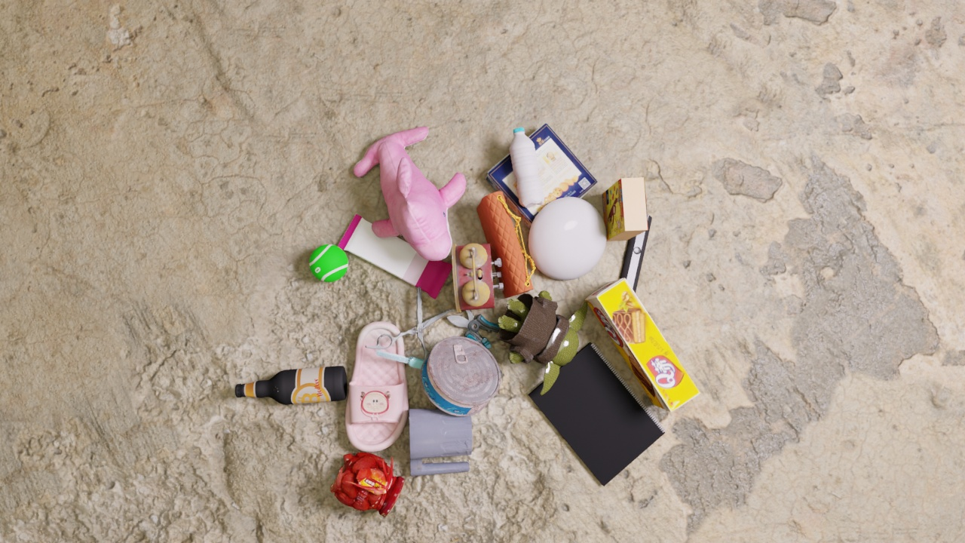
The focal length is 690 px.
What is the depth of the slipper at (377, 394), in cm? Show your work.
Opposite edges: (387, 322), (372, 452)
Actual span across the view ≈ 22.5 cm
Span in the image = √((387 - 372)² + (452 - 322)²) = 131 px
Depth = focal length · actual span / span in the image = 690 · 22.5 / 131 = 118.5 cm
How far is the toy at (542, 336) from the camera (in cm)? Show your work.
Opposite edges: (542, 290), (542, 394)
Actual span across the view ≈ 17.8 cm
Span in the image = 394 - 290 = 104 px
Depth = focal length · actual span / span in the image = 690 · 17.8 / 104 = 118.1 cm
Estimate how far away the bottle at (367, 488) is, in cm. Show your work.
Opposite edges: (339, 470), (399, 494)
Actual span across the view ≈ 10.8 cm
Span in the image = √((399 - 339)² + (494 - 470)²) = 65 px
Depth = focal length · actual span / span in the image = 690 · 10.8 / 65 = 114.6 cm
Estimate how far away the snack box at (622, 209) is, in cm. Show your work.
Opposite edges: (625, 177), (625, 240)
Actual span across the view ≈ 10.9 cm
Span in the image = 240 - 177 = 63 px
Depth = focal length · actual span / span in the image = 690 · 10.9 / 63 = 119.4 cm
